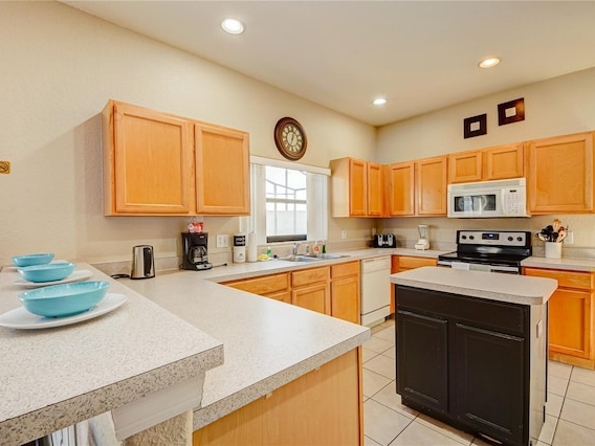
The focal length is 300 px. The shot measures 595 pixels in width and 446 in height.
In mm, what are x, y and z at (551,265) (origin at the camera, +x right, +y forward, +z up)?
(2355, 2687, -393)

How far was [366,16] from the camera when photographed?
2240 mm

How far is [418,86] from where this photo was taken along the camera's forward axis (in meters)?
3.40

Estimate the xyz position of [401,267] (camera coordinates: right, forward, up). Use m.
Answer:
(1.36, 3.83, -0.58)

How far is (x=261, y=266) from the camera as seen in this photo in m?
2.70

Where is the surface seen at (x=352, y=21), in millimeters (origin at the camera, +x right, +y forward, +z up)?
(430, 2301, 1566)

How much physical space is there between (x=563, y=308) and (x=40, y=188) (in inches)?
169

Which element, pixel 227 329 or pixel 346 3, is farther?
pixel 346 3

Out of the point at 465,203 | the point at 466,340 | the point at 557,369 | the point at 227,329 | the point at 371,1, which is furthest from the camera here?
the point at 465,203

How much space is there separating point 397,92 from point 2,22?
11.5 feet

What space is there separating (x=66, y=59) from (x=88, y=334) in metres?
2.33

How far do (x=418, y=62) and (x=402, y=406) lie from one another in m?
3.01

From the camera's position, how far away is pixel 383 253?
385 cm

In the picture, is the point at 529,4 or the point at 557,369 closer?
the point at 529,4

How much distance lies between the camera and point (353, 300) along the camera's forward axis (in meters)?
3.36

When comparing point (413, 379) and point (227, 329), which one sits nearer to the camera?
point (227, 329)

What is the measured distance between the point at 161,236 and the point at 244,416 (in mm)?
2088

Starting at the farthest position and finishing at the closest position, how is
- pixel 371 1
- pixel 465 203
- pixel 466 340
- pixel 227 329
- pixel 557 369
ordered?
1. pixel 465 203
2. pixel 557 369
3. pixel 371 1
4. pixel 466 340
5. pixel 227 329

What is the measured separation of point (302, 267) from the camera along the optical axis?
279 cm

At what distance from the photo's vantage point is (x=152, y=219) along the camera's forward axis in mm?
2503

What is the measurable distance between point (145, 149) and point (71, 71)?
0.74m

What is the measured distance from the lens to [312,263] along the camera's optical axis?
2.90m

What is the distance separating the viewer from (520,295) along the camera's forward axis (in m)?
1.49
